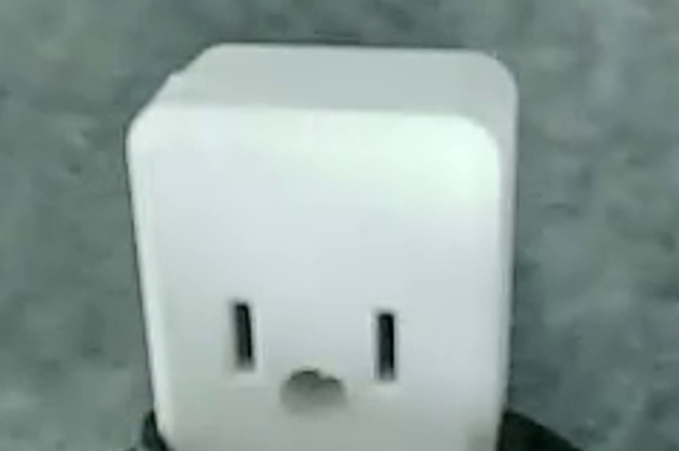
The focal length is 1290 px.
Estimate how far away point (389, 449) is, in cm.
10.5
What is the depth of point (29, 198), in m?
0.128
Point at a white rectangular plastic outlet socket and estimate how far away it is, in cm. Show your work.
Location: (318, 186)
Opposite edges: (149, 351), (506, 351)
Span in the image = 506 - 149 = 357 px
Actual span: about 2.9 cm
Depth = focal length * actual span / span in the image = 1290 * 2.9 / 357 = 10.5 cm
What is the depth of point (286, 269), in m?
0.101
